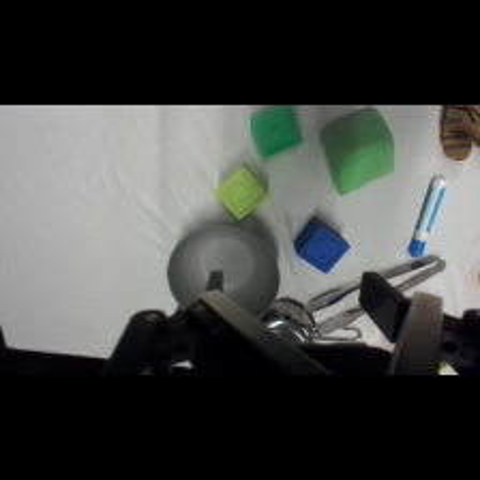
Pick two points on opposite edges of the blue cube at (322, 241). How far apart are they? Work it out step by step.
Actual size ≈ 5.9 cm
Edges: (307, 260), (333, 229)
Size in pixels = √((333 − 307)² + (260 − 229)²) = 40 px
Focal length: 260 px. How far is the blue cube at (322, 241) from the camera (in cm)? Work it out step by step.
Distance from the camera = focal length × actual size / size in pixels = 260 × 5.9 / 40 = 38.4 cm
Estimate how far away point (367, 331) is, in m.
0.470
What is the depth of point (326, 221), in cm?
41.5
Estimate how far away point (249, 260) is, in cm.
44.6
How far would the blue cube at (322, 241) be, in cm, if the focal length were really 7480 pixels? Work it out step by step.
Distance from the camera = focal length × actual size / size in pixels = 7480 × 5.9 / 40 = 1103.3 cm
